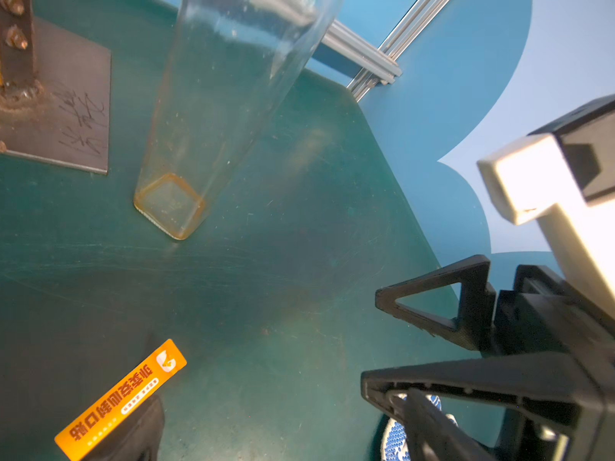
**camera to the point at (538, 189) distance pls
Report lengths in m.**
0.119 metres

**Compute the depth of the point at (176, 195) in camera coordinates. Report lengths in m.**
0.176 metres

**how far away is the point at (448, 193) from the camera in this shot
Report lengths in m.**
0.579 metres

**What is the distance between the point at (464, 391) and the point at (538, 189), measured point to point (m)?**
0.084 metres

**Distance from the point at (284, 149) to the point at (448, 193) (m)?**
0.387 metres

**Which is the far one, the point at (441, 408) or the point at (464, 391)?**
the point at (441, 408)

**Say the depth of the point at (284, 149). Report lengths in m.**
0.372 metres

